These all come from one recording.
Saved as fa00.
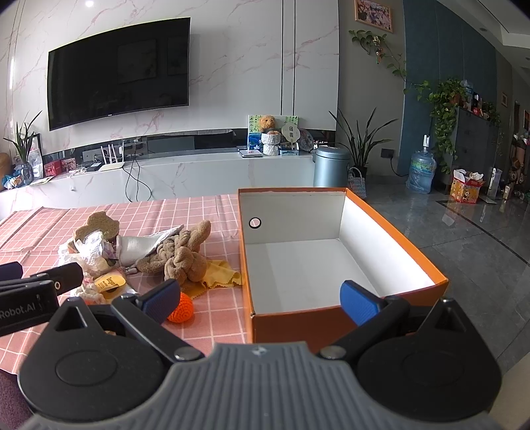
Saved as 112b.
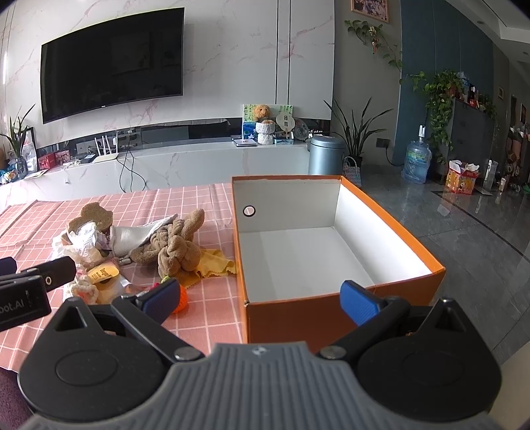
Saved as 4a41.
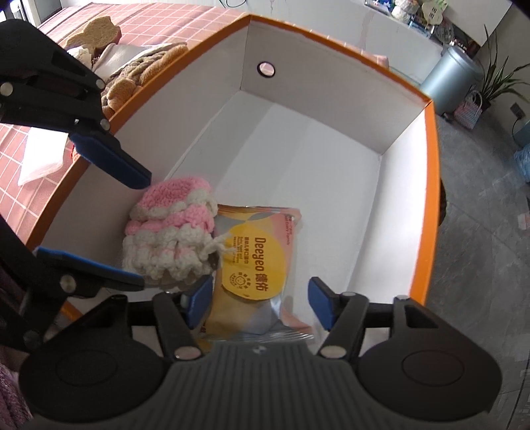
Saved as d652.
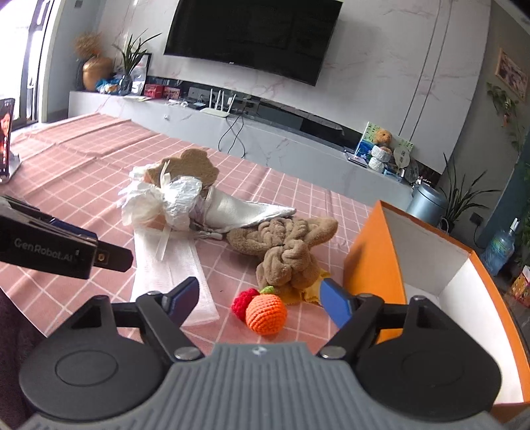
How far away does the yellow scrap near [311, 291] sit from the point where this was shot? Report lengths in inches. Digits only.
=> 11.3
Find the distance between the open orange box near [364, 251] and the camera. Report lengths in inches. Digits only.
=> 11.5
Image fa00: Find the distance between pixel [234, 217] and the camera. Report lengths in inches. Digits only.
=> 22.9
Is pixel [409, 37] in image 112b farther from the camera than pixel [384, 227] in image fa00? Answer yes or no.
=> yes
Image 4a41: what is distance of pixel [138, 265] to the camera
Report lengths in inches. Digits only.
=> 6.8
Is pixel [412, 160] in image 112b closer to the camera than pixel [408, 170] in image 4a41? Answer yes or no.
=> no
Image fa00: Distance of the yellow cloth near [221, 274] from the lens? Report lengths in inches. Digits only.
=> 14.8
